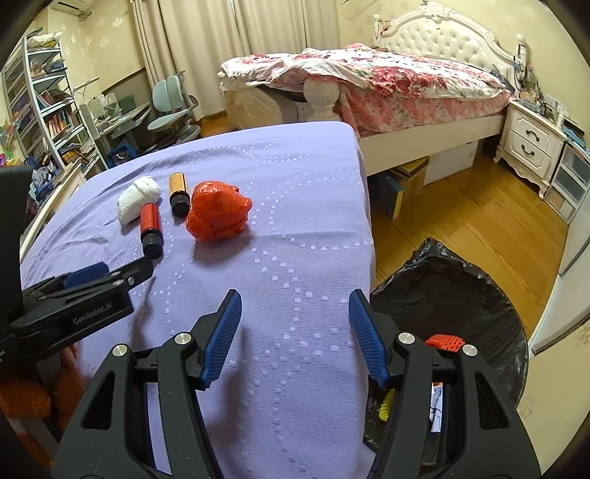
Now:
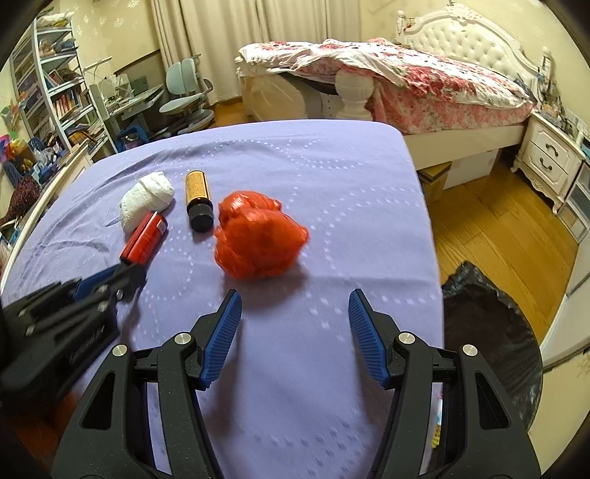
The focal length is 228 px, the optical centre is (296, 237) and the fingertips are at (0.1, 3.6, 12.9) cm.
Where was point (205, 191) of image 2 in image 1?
[183, 186]
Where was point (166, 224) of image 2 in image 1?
[155, 215]
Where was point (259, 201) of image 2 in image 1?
[219, 186]
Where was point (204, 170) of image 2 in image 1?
[184, 172]
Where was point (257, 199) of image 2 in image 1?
[218, 185]
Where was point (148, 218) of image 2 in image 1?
[141, 211]
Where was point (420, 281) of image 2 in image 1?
[346, 232]
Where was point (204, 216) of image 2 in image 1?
[182, 203]
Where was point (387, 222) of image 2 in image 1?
[321, 194]
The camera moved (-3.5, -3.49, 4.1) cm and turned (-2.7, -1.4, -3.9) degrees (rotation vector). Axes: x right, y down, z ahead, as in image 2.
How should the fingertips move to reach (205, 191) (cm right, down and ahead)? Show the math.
Match in image 1: (183, 186)
Lens distortion: too large to triangulate
Depth ≈ 18.5 cm
Right of the camera ≈ -7.9 cm
Down from the camera ≈ -4.0 cm
Offset = (right, down, depth) - fingertips = (-7.9, -4.0, 18.5) - (0.1, 3.6, 12.9) = (-8.0, -7.6, 5.6) cm
Between the fingers? no
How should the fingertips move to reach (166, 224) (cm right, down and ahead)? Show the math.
Match in image 1: (155, 215)
Lens distortion: too large to triangulate
Depth ≈ 18.1 cm
Right of the camera ≈ -11.6 cm
Down from the camera ≈ -1.2 cm
Offset = (right, down, depth) - fingertips = (-11.6, -1.2, 18.1) - (0.1, 3.6, 12.9) = (-11.7, -4.8, 5.2) cm
Between the fingers? no
